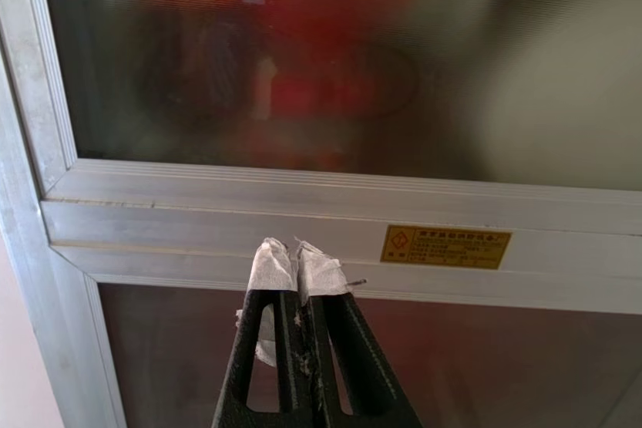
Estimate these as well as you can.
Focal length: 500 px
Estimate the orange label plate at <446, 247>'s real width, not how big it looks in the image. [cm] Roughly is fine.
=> 3 centimetres
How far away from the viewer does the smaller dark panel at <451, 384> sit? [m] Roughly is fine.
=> 0.47 metres
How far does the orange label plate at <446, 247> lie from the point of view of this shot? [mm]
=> 369 millimetres
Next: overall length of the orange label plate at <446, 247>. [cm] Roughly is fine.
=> 9 centimetres
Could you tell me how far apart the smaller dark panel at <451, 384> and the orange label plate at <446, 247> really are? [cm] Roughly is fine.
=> 16 centimetres
